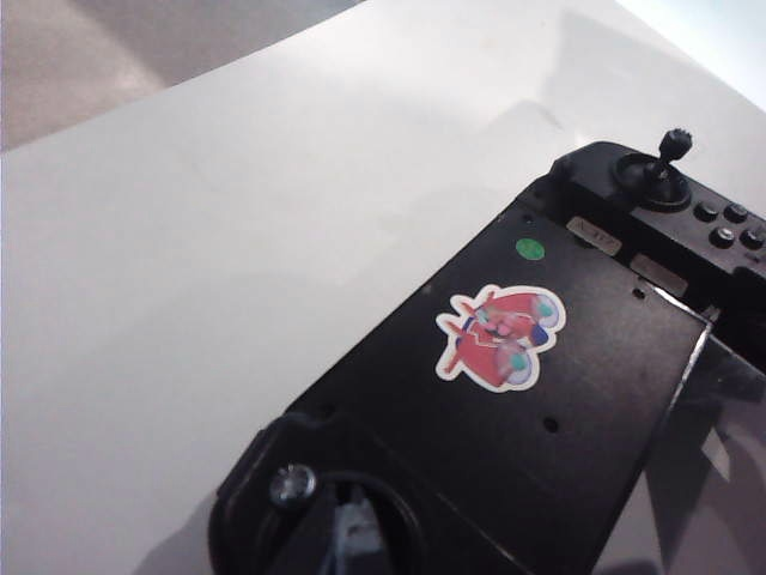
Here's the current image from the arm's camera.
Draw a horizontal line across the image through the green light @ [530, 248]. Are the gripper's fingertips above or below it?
below
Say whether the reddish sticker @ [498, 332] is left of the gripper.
no
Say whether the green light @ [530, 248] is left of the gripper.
no
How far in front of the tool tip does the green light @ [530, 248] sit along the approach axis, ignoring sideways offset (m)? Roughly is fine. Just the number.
0.11
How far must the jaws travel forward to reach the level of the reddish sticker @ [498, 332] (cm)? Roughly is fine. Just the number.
7
